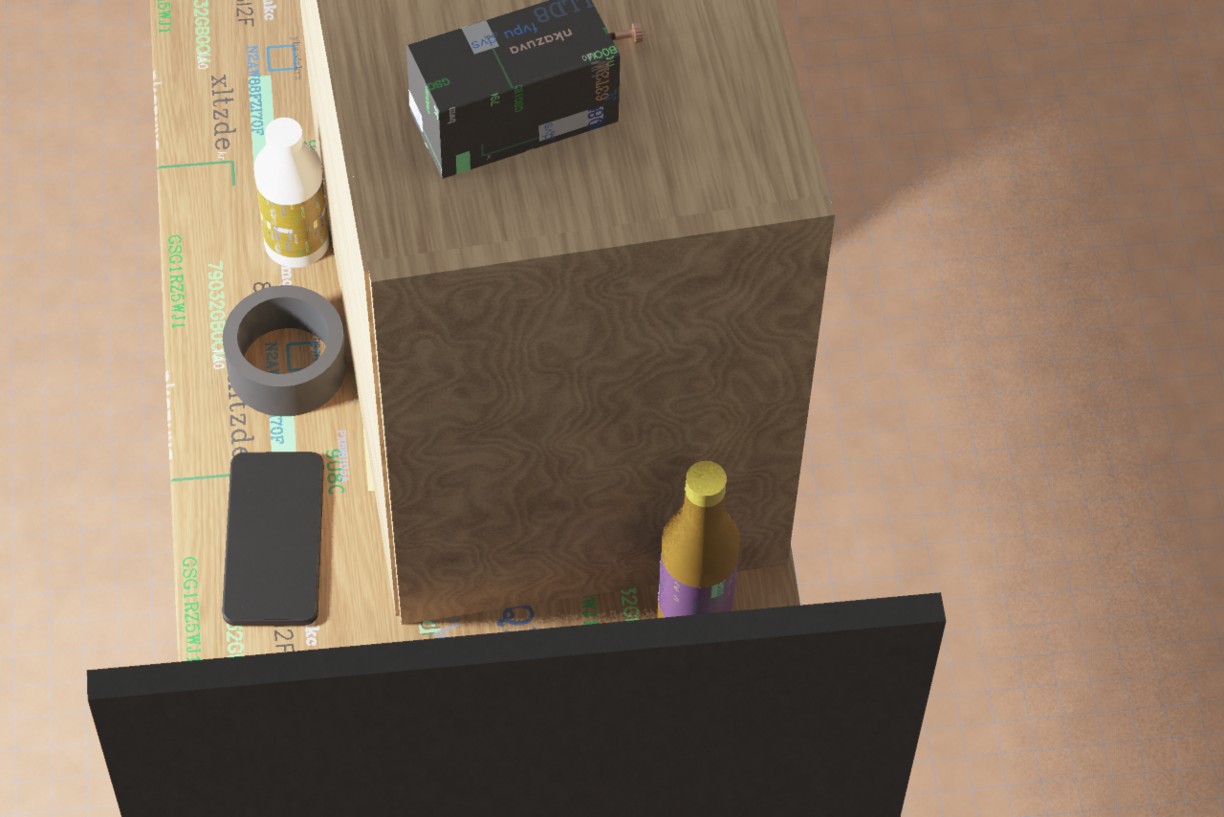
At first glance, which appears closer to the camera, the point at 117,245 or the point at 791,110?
the point at 791,110

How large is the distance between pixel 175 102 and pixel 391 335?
27.94 inches

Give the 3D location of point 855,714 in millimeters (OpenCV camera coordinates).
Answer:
(157, 196, 2003)

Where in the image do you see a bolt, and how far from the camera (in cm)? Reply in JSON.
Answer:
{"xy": [629, 33], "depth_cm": 218.0}

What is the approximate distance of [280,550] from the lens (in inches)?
99.49

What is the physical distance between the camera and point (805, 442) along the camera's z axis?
143.07 inches

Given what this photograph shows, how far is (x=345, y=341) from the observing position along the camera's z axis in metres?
2.64

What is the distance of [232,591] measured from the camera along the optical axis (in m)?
2.51

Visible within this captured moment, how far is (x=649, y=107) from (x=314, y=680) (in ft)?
1.67

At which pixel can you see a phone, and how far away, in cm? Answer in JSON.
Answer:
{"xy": [273, 539], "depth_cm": 253.2}

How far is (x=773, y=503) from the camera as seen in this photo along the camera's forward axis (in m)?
2.45

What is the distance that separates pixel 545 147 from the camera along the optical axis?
84.23 inches

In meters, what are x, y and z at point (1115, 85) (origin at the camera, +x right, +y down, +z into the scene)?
(0.633, -0.406, 3.913)

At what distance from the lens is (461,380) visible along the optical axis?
2205 mm

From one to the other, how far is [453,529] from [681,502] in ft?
0.59

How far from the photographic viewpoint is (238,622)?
2494 millimetres

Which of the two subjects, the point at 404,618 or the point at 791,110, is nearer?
the point at 791,110

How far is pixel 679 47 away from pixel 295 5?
2.407 feet

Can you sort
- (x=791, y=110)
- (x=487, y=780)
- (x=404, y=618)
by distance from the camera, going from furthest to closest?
(x=404, y=618)
(x=791, y=110)
(x=487, y=780)
